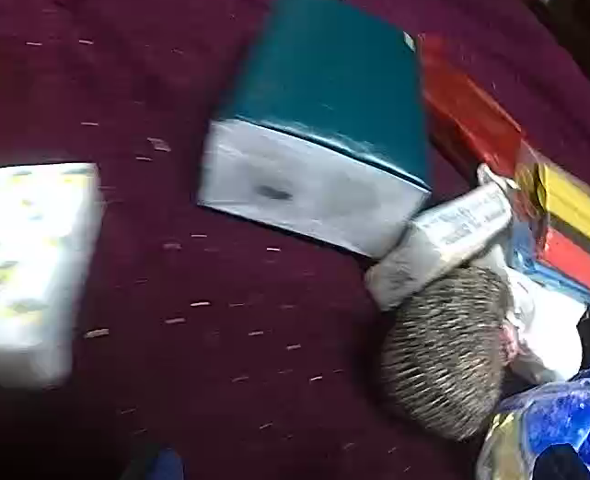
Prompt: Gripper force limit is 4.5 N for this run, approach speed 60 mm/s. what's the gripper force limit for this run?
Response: The gripper force limit is 4.5 N.

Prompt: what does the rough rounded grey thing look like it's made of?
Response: Coarse metal mesh or wiry fibre

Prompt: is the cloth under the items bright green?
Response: No, dark maroon

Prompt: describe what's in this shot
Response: A teal and white box, a rough grey scrubber-like lump and assorted small colourful packs lie on a dark maroon cloth with small light marks, with a blurry white patterned item at the left.

Prompt: Based on this photo, what's the distance between the grey scrubber ball seen at x=445, y=354 and the surface at x=302, y=298?
Response: 6.9 cm

Prompt: From this vantage point, how far off is the grey scrubber ball seen at x=445, y=354?
Response: 18.3 cm

